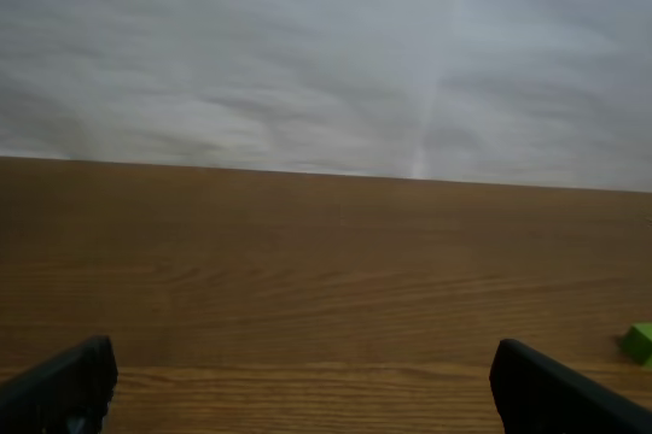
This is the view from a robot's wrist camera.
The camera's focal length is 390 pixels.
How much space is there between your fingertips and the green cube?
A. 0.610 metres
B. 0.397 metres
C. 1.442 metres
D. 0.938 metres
B
